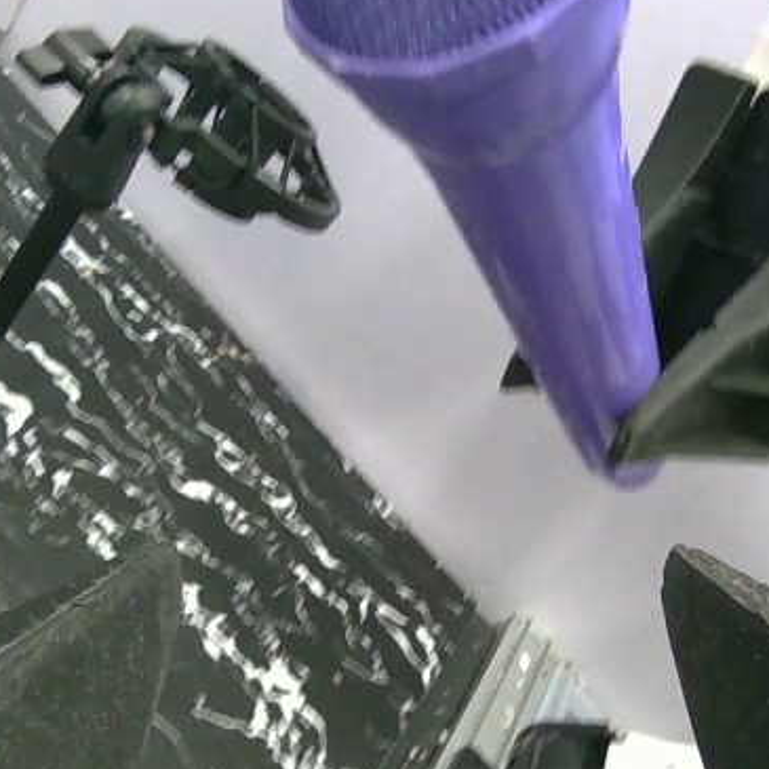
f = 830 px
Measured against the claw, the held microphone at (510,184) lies right.
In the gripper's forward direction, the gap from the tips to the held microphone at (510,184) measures 34 millimetres.
